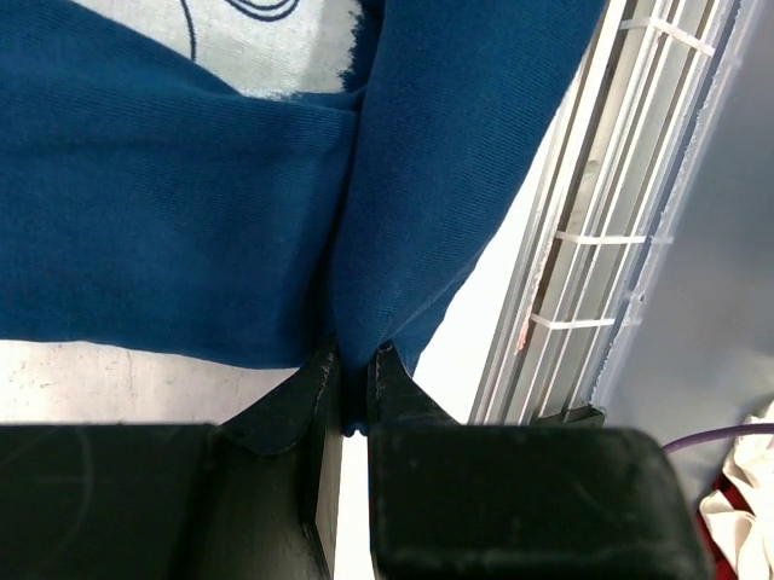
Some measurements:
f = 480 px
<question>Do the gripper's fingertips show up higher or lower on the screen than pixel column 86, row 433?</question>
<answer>higher</answer>
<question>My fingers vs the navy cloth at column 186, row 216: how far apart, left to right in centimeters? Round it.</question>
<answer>left by 4</answer>
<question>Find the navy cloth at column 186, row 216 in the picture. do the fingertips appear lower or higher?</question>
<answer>lower</answer>
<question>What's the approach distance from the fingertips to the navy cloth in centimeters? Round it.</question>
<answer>1</answer>
